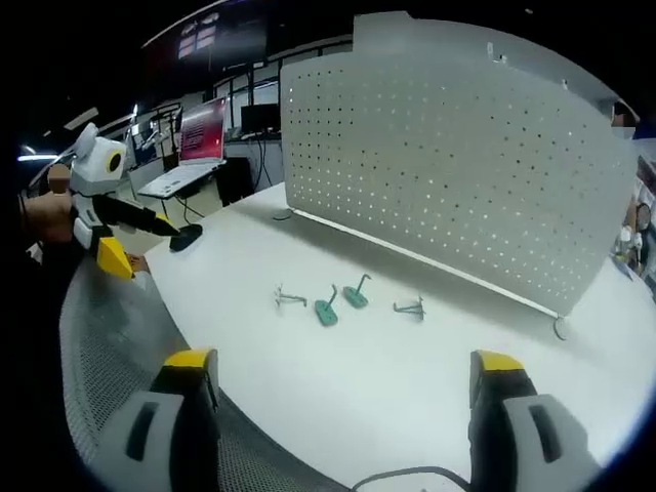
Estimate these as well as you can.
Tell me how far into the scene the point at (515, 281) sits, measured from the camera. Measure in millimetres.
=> Approx. 292 mm
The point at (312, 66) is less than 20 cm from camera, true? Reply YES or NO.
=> NO
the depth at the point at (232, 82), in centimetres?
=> Approx. 399.2 cm
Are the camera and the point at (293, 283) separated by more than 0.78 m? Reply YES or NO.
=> NO
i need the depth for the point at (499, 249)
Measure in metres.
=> Approx. 0.290 m
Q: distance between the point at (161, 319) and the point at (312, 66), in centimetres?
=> Approx. 53.6 cm
